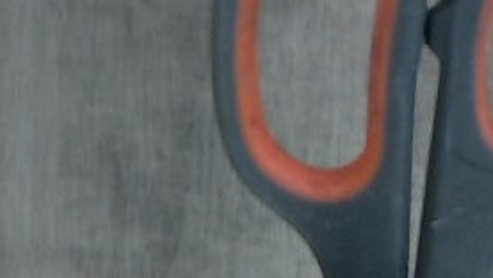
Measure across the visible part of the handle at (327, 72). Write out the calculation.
Physical size ≈ 3.1 cm
Edge pixels: (214, 58), (413, 83)
Size in pixels = sqrt((413 - 214)^2 + (83 - 58)^2) = 201 px
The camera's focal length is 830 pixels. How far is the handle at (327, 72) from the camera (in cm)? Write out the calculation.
Distance = focal length * physical size / size in pixels = 830 * 3.1 / 201 = 12.8 cm
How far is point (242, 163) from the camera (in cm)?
12.8
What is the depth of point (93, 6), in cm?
18.4
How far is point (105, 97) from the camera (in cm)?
18.9
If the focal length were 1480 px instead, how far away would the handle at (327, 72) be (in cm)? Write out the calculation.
Distance = focal length * physical size / size in pixels = 1480 * 3.1 / 201 = 22.8 cm
